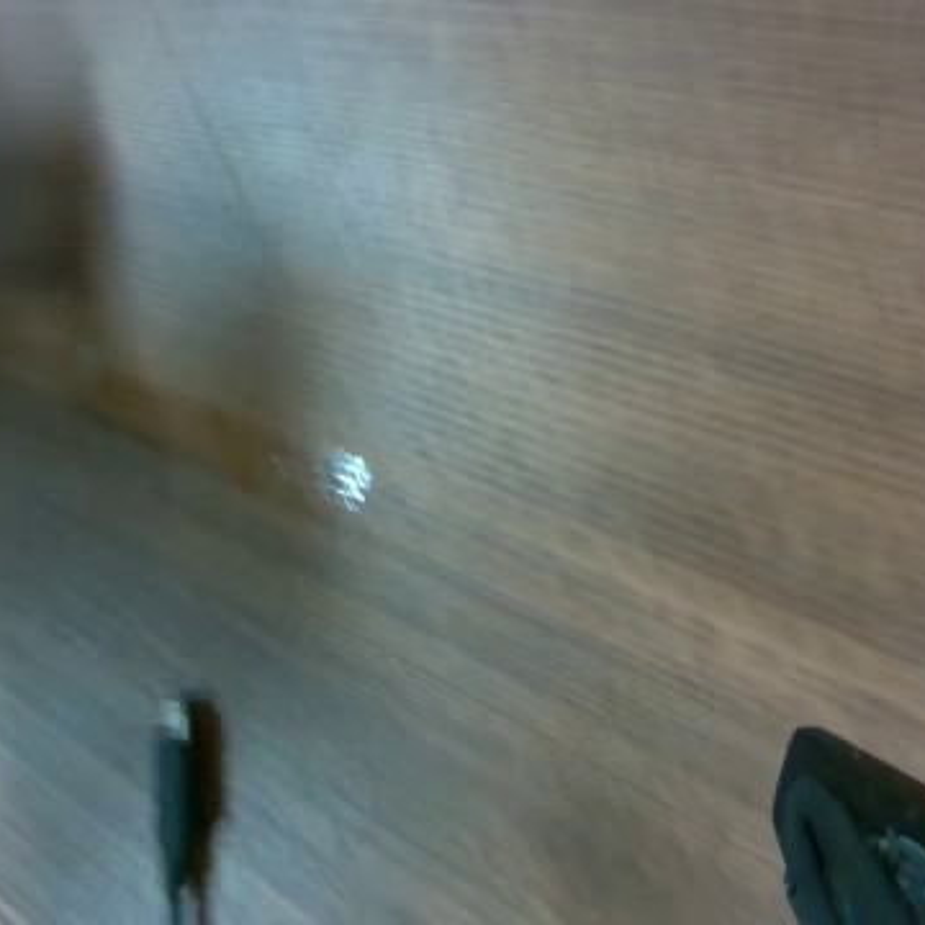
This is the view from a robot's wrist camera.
right or left: to end up in the horizontal centre of the frame, which way does the charger near x=181, y=769 move? Answer in JSON. -> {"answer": "right"}
Say the robot moves its gripper 0.047 meters forward in the direction it's pointing. Would the fingertips end up past where they'd be level with the charger near x=181, y=769? Answer in JSON. -> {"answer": false}
